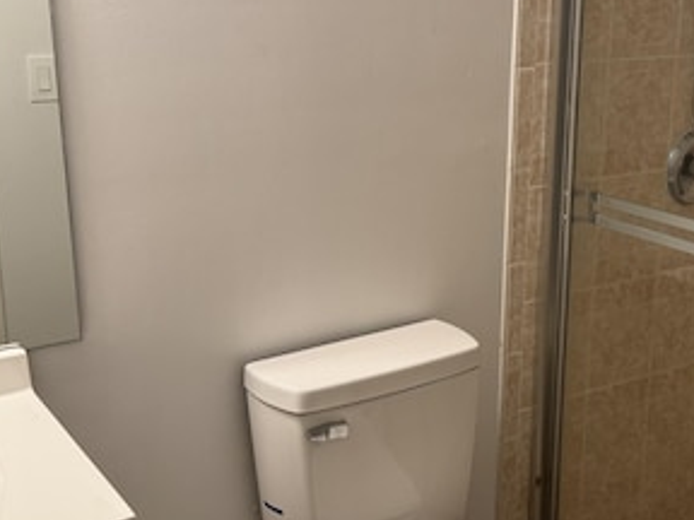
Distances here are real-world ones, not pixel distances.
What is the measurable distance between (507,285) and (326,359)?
0.49m

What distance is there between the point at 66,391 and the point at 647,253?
1121mm

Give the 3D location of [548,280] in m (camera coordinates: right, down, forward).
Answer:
(0.43, 0.04, 2.36)

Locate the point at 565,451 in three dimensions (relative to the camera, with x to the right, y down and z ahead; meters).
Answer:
(0.48, 0.42, 2.46)

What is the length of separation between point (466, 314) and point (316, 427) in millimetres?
482

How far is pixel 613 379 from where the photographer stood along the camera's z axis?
2367mm

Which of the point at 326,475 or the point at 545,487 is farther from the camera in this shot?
the point at 545,487

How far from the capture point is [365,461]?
6.54 feet

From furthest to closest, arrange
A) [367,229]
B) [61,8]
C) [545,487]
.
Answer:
[545,487], [367,229], [61,8]

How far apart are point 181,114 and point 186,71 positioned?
70 mm

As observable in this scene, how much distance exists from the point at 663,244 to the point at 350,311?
63cm

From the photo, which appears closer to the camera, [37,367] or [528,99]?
[37,367]

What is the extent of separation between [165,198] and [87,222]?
13 cm

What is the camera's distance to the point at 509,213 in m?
2.27

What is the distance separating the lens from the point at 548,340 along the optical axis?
7.85ft

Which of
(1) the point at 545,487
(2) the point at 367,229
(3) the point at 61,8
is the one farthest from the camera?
(1) the point at 545,487

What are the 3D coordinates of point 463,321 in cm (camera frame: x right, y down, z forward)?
(24, 12, 228)

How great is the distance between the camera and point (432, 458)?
2076mm

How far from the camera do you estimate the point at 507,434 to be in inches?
94.8

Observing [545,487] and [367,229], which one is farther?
[545,487]

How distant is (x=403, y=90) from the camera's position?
2.06 meters

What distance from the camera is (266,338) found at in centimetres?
204

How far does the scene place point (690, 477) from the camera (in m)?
2.40
